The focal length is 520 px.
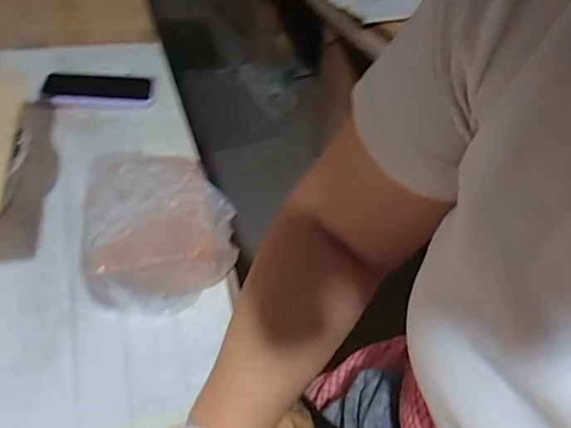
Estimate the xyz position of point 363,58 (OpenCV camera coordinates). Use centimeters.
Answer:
(22.0, -44.3, 148.0)

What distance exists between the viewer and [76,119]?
679 millimetres

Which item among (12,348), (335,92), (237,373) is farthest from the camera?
(335,92)

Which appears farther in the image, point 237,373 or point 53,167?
point 53,167

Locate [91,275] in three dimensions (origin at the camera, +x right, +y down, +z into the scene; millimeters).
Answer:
(-162, 52, 425)

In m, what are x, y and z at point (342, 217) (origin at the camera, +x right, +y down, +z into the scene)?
(0.037, 0.002, 0.339)

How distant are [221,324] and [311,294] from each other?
0.140m

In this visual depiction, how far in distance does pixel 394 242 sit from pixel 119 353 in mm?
246

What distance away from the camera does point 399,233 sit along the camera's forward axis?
13.25 inches

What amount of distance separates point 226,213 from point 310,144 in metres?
1.141

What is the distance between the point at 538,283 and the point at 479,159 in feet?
0.190

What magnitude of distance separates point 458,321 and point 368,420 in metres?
0.193

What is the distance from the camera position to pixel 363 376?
1.380ft

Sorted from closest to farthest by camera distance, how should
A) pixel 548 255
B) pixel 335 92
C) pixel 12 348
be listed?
pixel 548 255
pixel 12 348
pixel 335 92

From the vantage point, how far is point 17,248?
496 millimetres

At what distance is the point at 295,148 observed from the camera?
63.05 inches

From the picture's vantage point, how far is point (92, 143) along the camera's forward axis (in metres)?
0.656

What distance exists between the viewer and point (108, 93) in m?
0.715

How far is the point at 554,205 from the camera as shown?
0.187 m

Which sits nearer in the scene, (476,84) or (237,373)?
(476,84)

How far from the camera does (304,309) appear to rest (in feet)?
1.121

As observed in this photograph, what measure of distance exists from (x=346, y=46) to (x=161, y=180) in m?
1.081

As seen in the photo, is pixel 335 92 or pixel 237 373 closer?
pixel 237 373
